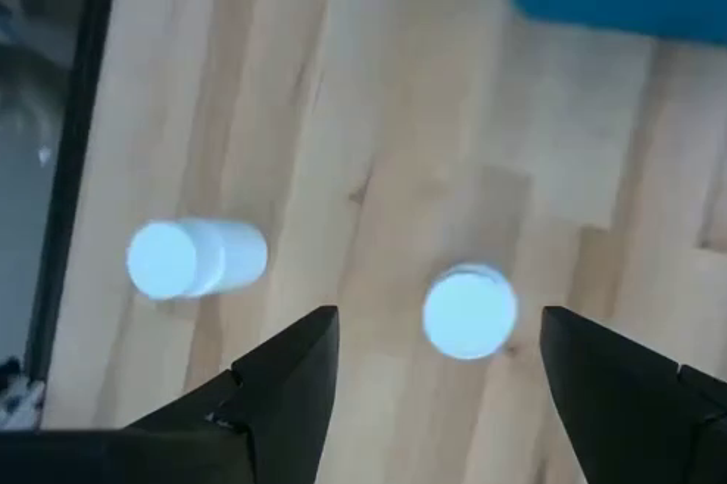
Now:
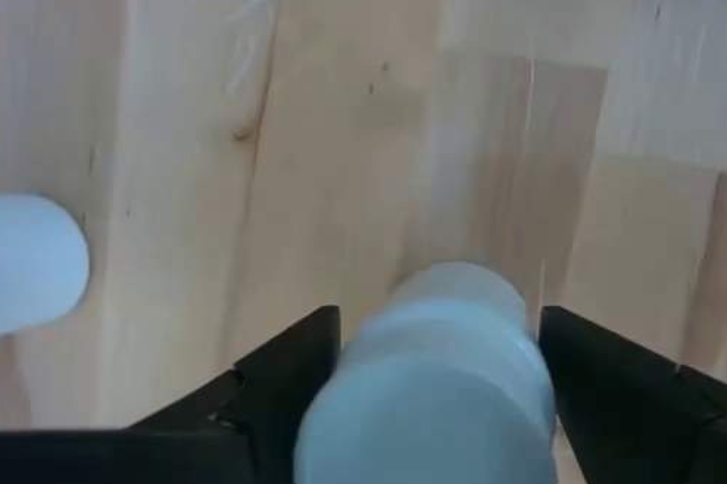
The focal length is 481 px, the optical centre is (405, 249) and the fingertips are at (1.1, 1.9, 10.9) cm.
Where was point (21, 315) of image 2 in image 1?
[225, 282]
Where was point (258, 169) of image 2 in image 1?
[362, 215]
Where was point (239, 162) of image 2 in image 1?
[351, 211]
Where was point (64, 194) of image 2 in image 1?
[258, 221]
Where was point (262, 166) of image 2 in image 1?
[365, 214]
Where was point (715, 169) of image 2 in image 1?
[580, 223]
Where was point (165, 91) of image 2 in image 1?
[316, 171]
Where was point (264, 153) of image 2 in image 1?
[366, 207]
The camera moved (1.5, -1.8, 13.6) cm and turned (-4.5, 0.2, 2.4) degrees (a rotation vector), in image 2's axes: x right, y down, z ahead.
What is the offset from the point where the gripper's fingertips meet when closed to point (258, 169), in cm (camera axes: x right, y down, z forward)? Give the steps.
Same point in image 1: (362, 215)
Lens distortion: small
With the camera's turn undone = (362, 215) rotated by (4.5, -0.2, -2.4) degrees = (358, 179)
Shift in x = 358 - 258 = 100 px
Pixels from centre = 358 - 405 = -47 px
Depth = (focal length × move right - pixels from centre × move ahead) / shift = (481 × 1.5 - (-47) × 13.6) / 100 = (721.5 - (-639.2)) / 100 = 1360.7 / 100 = 13.6 cm
Right of the camera = (x - centre x) × depth / focal length = (258 - 405) × 13.6 / 481 = -4.2 cm
Down from the camera = (y - centre y) × depth / focal length = (169 - 249) × 13.6 / 481 = -2.3 cm
From the fingertips = (right, down, depth) - fingertips = (-4.2, -2.3, 13.6) - (1.1, 1.9, 10.9) = (-5.3, -4.2, 2.7) cm
If I closed now, would that point be between the fingertips? no
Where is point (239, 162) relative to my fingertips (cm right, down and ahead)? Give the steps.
Same point in image 1: (351, 211)
Lens distortion: small
With the camera's turn undone = (351, 211) rotated by (4.5, -0.2, -2.4) degrees = (346, 175)
Shift in x = 346 - 239 = 107 px
Pixels from centre = 346 - 405 = -59 px
Depth = (focal length × move right - pixels from centre × move ahead) / shift = (481 × 1.5 - (-59) × 13.6) / 107 = (721.5 - (-802.4)) / 107 = 1523.9 / 107 = 14.2 cm
Right of the camera = (x - centre x) × depth / focal length = (239 - 405) × 14.2 / 481 = -4.9 cm
Down from the camera = (y - centre y) × depth / focal length = (162 - 249) × 14.2 / 481 = -2.6 cm
From the fingertips = (right, down, depth) - fingertips = (-4.9, -2.6, 14.2) - (1.1, 1.9, 10.9) = (-6.0, -4.5, 3.3) cm
If I closed now, would that point be between the fingertips? no
